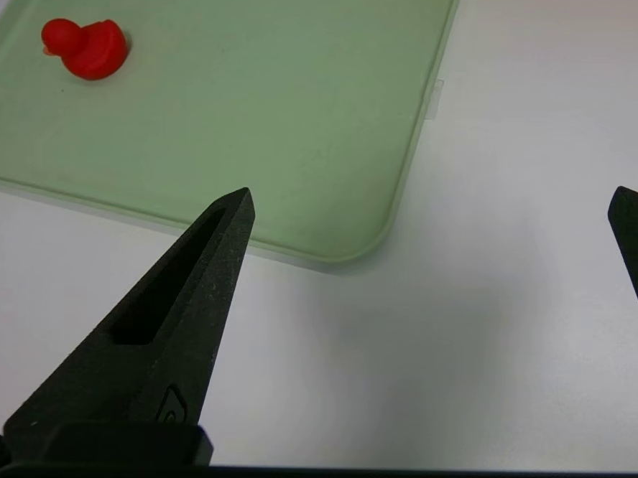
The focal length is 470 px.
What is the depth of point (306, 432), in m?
0.242
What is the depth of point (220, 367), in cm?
26.2
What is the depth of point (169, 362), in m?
0.074
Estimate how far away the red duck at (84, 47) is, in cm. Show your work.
Actual span ≈ 4.0 cm
Endpoints: (83, 79), (86, 25)
Span in pixels = √((86 - 83)² + (79 - 25)²) = 54 px
Depth = focal length · actual span / span in pixels = 470 · 4.0 / 54 = 34.8 cm
